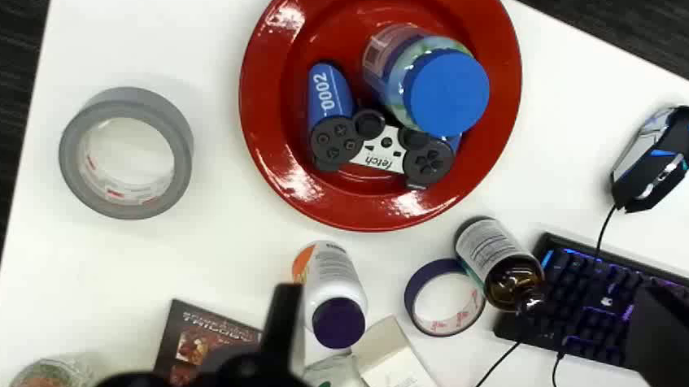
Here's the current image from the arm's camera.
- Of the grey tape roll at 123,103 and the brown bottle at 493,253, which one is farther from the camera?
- the brown bottle
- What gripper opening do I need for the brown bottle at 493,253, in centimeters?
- approximately 5.2 cm
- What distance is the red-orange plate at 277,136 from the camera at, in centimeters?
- approximately 52.6 cm
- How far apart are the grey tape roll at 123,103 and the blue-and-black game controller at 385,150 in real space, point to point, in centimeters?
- approximately 21.8 cm
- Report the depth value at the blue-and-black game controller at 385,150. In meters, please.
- approximately 0.524 m
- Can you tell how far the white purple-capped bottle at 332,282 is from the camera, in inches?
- approximately 21.0 in
